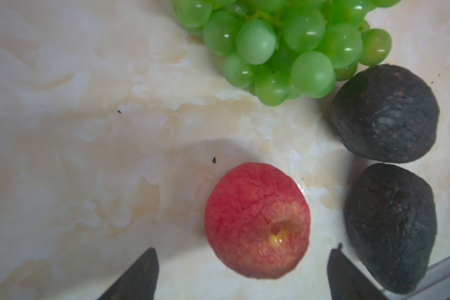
Passing an item from the spot of the avocado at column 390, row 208 to the spot of the red peach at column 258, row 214, which image direction does it move: left or right?
=> left
To open up the sideways distance to the avocado, should the arm shift left or right as seen by the wrist camera?
=> left
